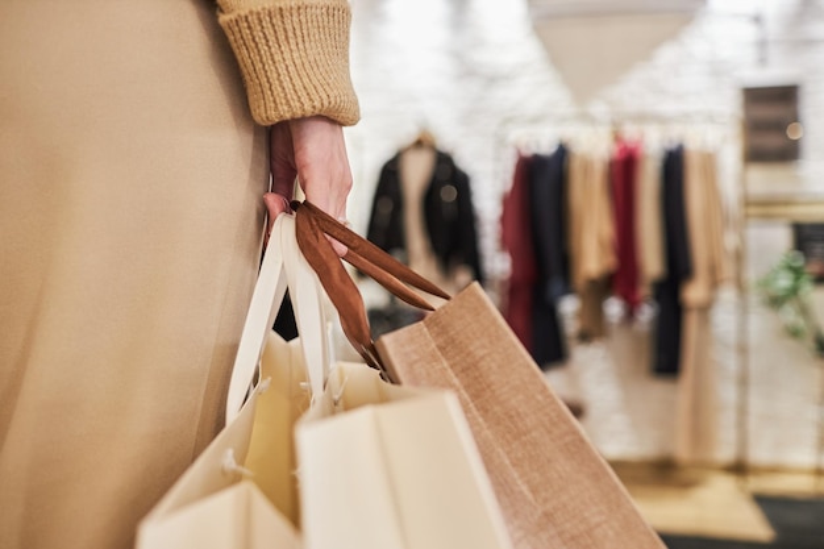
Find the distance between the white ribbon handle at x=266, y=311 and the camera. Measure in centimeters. I'd say 102.2 centimeters.
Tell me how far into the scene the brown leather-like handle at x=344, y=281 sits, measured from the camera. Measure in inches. Around 39.8 inches.
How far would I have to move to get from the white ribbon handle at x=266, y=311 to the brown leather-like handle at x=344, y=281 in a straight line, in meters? Around 0.072 meters.
